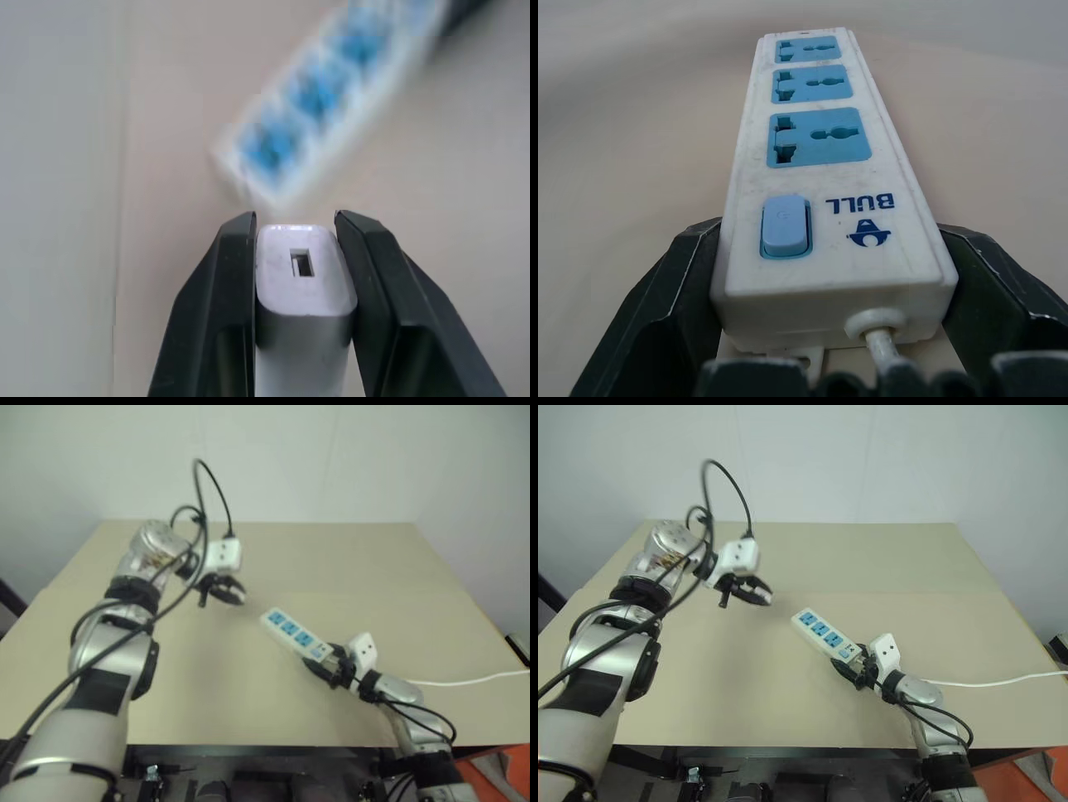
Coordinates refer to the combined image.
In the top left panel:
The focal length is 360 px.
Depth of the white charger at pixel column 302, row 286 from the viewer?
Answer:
79 mm.
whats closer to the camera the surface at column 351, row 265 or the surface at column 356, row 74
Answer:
The surface at column 351, row 265.
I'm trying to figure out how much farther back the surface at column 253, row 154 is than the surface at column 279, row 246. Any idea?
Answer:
148 mm.
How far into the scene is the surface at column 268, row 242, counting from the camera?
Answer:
92 mm.
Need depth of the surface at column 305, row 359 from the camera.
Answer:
79 mm.
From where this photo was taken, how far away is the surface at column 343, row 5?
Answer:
246 mm.
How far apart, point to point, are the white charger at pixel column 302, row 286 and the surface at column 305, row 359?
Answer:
16 mm.
